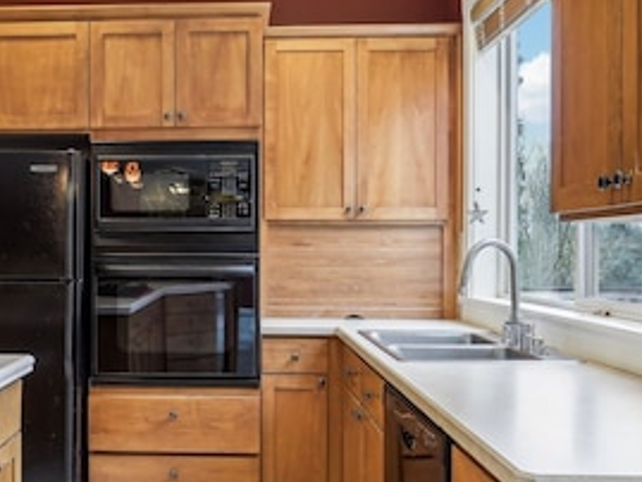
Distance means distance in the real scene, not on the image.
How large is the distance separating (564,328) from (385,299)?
1.27 metres

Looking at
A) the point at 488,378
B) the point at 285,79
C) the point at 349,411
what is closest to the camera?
the point at 488,378

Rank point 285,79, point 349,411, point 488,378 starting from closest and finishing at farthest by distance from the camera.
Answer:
1. point 488,378
2. point 349,411
3. point 285,79

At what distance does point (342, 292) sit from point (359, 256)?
196mm

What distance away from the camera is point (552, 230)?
9.50ft

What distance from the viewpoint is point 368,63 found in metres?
3.40

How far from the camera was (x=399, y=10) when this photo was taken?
378 cm

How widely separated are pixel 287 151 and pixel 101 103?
887 mm

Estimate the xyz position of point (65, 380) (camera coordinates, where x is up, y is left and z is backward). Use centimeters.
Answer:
(-60, 109, -288)

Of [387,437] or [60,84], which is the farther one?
[60,84]

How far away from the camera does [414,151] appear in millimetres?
3434

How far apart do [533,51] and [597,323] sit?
4.16 feet

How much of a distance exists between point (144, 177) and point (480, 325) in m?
1.60

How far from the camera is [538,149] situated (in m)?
3.03

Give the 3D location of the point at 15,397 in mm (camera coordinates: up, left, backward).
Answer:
(-459, 898, -1958)

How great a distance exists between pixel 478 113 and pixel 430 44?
407mm

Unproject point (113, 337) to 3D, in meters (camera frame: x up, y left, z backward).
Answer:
(-0.42, 0.92, -3.00)

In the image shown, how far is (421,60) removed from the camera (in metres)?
3.44

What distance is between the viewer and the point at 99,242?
2996 mm

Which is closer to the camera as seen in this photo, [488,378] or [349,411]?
[488,378]

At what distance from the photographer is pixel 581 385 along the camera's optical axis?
186 centimetres

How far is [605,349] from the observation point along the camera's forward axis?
2184 millimetres

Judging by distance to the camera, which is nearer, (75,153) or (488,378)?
(488,378)
